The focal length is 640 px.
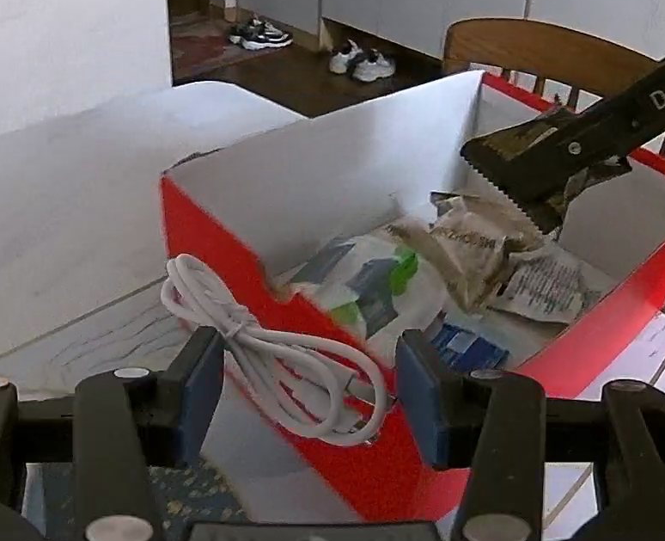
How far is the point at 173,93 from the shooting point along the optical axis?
2.245 ft

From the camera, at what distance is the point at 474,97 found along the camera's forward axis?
0.49 metres

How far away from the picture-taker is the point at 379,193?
0.48 m

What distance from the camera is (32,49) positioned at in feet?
3.78

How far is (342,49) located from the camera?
106.72 inches

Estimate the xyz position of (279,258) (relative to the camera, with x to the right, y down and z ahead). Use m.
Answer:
(-0.036, -0.008, 0.437)

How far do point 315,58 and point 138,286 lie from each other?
8.398 feet

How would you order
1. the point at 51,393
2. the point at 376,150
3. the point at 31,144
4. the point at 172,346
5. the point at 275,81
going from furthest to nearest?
the point at 275,81, the point at 31,144, the point at 376,150, the point at 172,346, the point at 51,393

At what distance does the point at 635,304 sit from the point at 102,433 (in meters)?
0.34

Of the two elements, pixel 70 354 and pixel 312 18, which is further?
pixel 312 18

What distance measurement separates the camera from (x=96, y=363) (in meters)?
0.38

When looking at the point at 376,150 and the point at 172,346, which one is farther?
the point at 376,150

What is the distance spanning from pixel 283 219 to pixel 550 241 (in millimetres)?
193

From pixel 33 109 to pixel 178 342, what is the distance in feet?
3.45

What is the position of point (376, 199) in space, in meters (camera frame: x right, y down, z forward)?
(0.033, -0.052, 0.479)

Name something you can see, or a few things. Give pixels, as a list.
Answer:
- coiled white cable [269, 347]

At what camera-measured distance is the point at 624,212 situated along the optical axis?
0.43 metres

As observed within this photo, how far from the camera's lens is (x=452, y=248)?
16.81 inches
